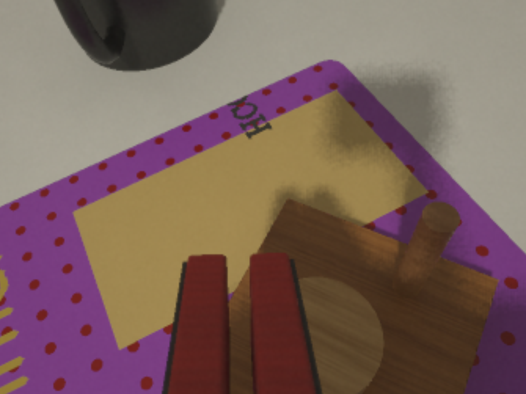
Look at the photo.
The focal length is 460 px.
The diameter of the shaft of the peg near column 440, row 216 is 10 millimeters.
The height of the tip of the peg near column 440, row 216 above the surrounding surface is 49 millimeters.
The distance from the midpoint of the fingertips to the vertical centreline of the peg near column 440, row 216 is 59 millimeters.
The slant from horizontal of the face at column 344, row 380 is 0°.
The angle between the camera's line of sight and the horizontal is 57°.
